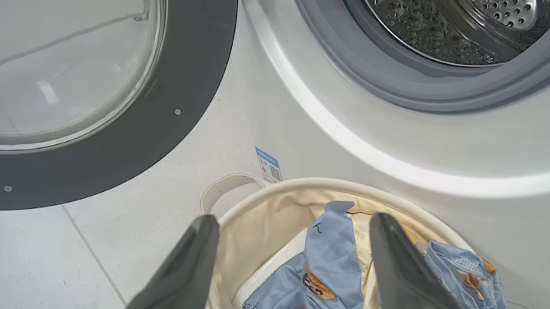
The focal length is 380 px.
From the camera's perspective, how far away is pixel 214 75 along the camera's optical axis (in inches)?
19.50

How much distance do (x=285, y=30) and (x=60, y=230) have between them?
2.280 ft

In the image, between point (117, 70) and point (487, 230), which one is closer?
point (487, 230)

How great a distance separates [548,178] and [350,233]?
0.584 ft

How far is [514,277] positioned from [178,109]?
1.406ft

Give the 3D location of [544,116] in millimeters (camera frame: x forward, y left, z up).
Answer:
(291, -215, 30)

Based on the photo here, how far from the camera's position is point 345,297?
0.36 m

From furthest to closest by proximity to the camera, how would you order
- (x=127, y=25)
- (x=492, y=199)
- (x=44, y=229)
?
(x=44, y=229)
(x=127, y=25)
(x=492, y=199)

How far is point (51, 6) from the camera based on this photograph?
0.39 m

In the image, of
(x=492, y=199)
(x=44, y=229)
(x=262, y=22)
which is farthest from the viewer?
(x=44, y=229)

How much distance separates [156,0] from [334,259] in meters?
0.34

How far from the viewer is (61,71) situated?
1.374 feet

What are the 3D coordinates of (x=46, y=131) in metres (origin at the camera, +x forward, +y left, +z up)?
(0.435, 0.256, 0.025)

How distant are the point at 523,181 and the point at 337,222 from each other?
0.17m

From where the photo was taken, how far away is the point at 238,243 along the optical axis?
0.48 meters

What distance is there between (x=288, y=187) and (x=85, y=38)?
290mm

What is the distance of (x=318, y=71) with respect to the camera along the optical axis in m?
0.49

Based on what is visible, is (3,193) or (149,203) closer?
(3,193)

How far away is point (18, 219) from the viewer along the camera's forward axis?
92.0 centimetres

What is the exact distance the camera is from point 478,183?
36.1 centimetres

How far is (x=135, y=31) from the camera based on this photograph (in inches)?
16.95

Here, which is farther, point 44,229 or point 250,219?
point 44,229

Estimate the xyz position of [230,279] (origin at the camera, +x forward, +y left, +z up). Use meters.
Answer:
(0.459, 0.054, -0.153)
